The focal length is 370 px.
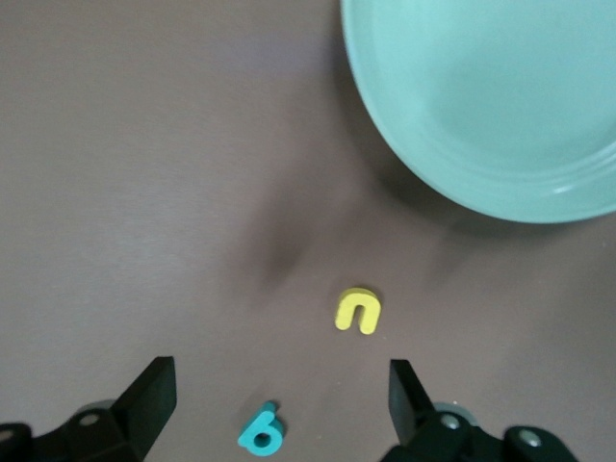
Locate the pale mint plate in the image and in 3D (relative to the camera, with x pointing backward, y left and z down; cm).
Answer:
(492, 95), at (-18.4, -9.1, -6.8)

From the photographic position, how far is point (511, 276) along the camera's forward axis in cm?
21.2

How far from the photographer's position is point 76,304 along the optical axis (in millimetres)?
215

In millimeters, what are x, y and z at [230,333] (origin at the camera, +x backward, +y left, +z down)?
(-220, 47, 60)

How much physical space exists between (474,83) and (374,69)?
5.2 centimetres

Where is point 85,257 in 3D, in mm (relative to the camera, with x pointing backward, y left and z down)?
(-208, 127, 14)

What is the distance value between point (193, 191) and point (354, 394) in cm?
15.6

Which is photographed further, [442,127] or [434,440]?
[442,127]

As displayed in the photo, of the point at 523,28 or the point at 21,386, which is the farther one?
the point at 21,386

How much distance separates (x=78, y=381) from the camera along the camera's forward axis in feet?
0.747

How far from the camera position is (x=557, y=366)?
0.747 ft

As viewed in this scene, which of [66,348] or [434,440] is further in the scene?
[66,348]

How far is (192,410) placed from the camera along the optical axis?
9.20 inches

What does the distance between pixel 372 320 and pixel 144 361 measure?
0.456ft

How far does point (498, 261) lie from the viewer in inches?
8.27

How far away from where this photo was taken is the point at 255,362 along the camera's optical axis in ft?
0.739

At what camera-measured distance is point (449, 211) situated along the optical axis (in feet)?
0.665

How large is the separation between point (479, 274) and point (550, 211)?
5.1cm
